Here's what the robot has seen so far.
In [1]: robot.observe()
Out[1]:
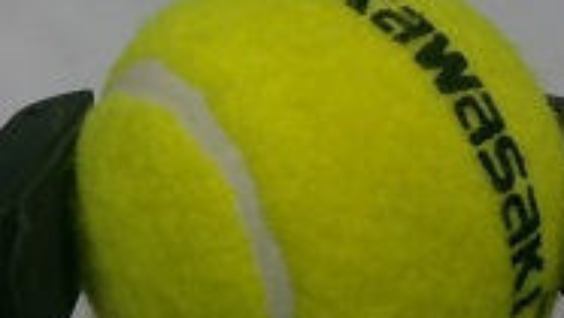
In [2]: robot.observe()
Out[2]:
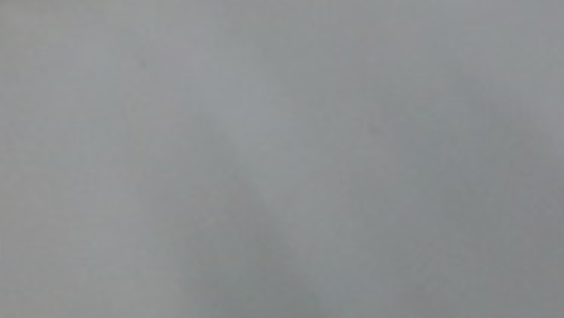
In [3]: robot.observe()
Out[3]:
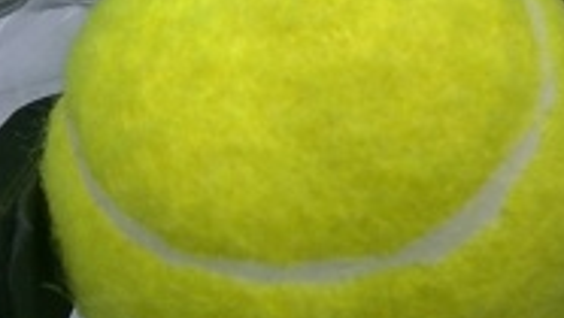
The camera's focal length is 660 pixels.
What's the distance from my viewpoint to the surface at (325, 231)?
4.7 cm
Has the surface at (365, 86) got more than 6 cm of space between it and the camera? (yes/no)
No
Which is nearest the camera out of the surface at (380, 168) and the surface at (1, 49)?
The surface at (380, 168)
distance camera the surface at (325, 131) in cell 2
23.6 cm
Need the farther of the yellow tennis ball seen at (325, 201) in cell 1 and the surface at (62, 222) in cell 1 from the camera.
The surface at (62, 222) in cell 1
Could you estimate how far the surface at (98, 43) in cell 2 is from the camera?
25.5 cm
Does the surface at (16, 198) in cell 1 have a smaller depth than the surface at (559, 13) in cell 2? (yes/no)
Yes
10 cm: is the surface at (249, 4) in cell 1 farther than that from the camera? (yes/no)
No
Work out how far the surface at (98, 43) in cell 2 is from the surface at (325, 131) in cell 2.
9.7 cm
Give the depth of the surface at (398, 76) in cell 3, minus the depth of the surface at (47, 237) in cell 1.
-2.5 cm
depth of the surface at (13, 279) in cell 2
21.3 cm
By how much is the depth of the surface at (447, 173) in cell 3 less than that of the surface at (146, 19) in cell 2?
21.2 cm
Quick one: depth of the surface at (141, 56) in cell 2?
25.2 cm
